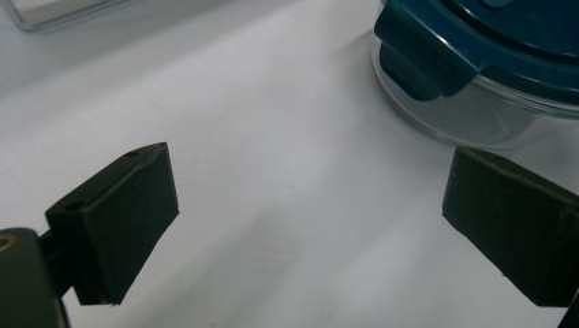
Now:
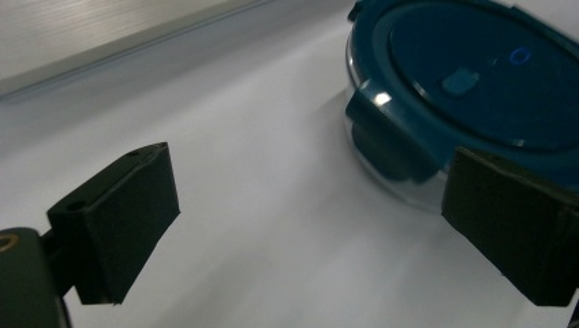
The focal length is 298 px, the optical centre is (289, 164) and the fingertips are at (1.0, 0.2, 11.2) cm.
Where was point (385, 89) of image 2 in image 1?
[420, 1]
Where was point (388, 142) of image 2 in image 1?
[419, 56]
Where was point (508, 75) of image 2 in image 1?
out of view
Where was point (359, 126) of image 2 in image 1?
[388, 44]
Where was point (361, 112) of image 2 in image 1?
[390, 23]
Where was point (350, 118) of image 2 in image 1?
[378, 37]
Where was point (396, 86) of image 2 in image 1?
[433, 0]
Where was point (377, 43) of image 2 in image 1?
out of view
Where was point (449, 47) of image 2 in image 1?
out of view
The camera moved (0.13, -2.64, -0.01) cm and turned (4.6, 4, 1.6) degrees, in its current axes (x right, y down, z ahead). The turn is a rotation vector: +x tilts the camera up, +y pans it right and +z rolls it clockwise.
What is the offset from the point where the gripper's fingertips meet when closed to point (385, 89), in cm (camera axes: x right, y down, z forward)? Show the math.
Same point in image 1: (420, 1)
Lens distortion: small
Without the rotation = (420, 1) rotated by (-4.6, -4, -1.6) degrees = (387, 32)
Disparity in y = 32 - 89 = -57 px
Pixels from centre = 32 - 164 = -132 px
Depth = (focal length * move down - pixels from centre * move ahead) / disparity = (298 * (-2.64) - (-132) * (-0.01)) / (-57) = (-786.72 - 1.32) / (-57) = -788.04 / (-57) = 13.8 cm
Right of the camera = (x - centre x) * depth / focal length = (385 - 289) * 13.8 / 298 = 4.4 cm
Down from the camera = (y - centre y) * depth / focal length = (89 - 164) * 13.8 / 298 = -3.5 cm
Offset = (right, down, depth) - fingertips = (4.4, -3.5, 13.8) - (1.0, 0.2, 11.2) = (3.4, -3.7, 2.6) cm
Between the fingers? no
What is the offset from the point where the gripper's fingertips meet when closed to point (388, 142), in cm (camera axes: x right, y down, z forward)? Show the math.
Same point in image 1: (419, 56)
Lens distortion: small
Without the rotation = (419, 56) rotated by (-4.6, -4, -1.6) degrees = (389, 82)
Disparity in y = 82 - 142 = -60 px
Pixels from centre = 82 - 164 = -82 px
Depth = (focal length * move down - pixels from centre * move ahead) / disparity = (298 * (-2.64) - (-82) * (-0.01)) / (-60) = (-786.72 - 0.82) / (-60) = -787.54 / (-60) = 13.1 cm
Right of the camera = (x - centre x) * depth / focal length = (388 - 289) * 13.1 / 298 = 4.4 cm
Down from the camera = (y - centre y) * depth / focal length = (142 - 164) * 13.1 / 298 = -1.0 cm
Offset = (right, down, depth) - fingertips = (4.4, -1.0, 13.1) - (1.0, 0.2, 11.2) = (3.4, -1.2, 1.9) cm
Between the fingers? no
